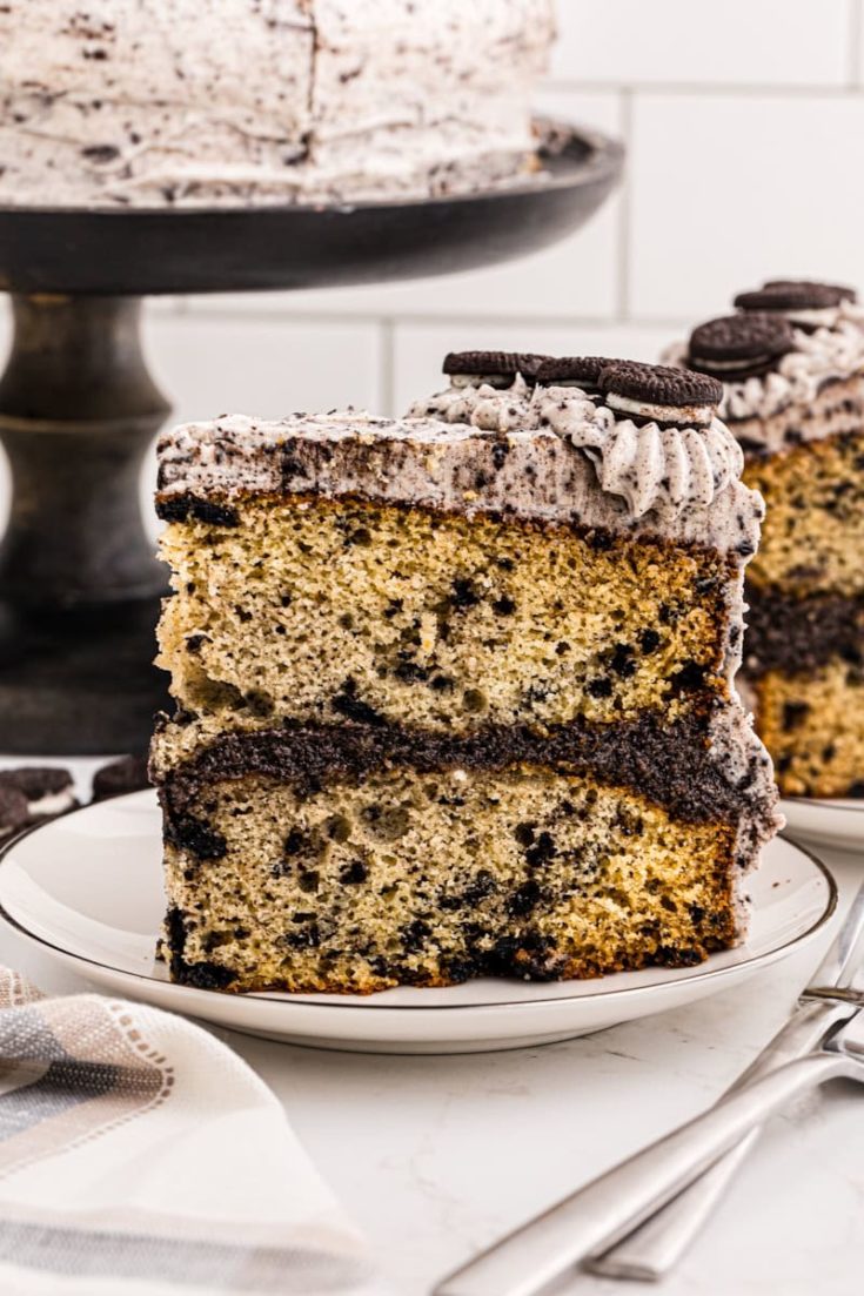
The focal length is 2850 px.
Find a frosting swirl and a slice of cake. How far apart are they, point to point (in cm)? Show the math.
Frosting swirl: at (608, 442), depth: about 48.5 cm
Slice of cake: at (459, 687), depth: about 49.6 cm
Gap in the image plane: about 4.9 cm
Depth gap = 49.6 - 48.5 = 1.1 cm
Distance = sqrt(gap in the image plane^2 + depth gap^2) = sqrt(4.9^2 + 1.1^2) = 5.0 cm
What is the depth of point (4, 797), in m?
0.590
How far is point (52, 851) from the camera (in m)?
0.540
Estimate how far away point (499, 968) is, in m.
0.501
